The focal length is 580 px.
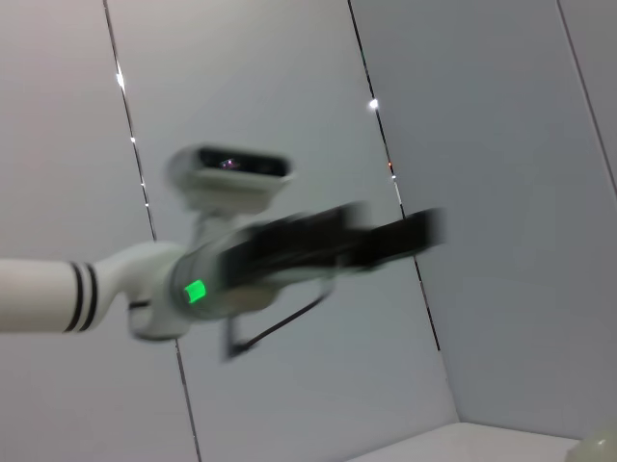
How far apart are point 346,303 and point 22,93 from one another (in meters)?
0.556

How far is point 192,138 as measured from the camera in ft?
2.892

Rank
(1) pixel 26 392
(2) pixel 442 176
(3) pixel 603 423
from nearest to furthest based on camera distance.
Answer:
(3) pixel 603 423
(1) pixel 26 392
(2) pixel 442 176

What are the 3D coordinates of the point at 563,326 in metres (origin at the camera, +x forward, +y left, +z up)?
(0.699, -0.295, -0.112)

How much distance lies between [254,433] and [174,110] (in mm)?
490

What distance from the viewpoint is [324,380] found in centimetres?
88.0

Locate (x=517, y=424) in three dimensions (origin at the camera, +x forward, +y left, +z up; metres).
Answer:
(0.807, -0.277, -0.265)

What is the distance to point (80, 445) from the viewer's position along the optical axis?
770mm

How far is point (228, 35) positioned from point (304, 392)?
22.31 inches

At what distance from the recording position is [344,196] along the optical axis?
93.9cm

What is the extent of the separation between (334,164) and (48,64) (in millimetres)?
442

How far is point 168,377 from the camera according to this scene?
0.816m

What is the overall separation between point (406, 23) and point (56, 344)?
0.668m

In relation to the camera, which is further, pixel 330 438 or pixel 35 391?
pixel 330 438

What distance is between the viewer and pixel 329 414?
2.866 ft

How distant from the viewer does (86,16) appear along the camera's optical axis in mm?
868

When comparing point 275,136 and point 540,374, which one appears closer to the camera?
point 540,374

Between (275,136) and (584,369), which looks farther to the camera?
(275,136)

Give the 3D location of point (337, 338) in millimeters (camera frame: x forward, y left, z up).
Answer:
(897, -35, -164)

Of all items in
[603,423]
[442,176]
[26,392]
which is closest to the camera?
[603,423]

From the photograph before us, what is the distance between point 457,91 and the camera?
2.604ft

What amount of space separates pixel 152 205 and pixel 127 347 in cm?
20.3

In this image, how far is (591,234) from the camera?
25.11 inches
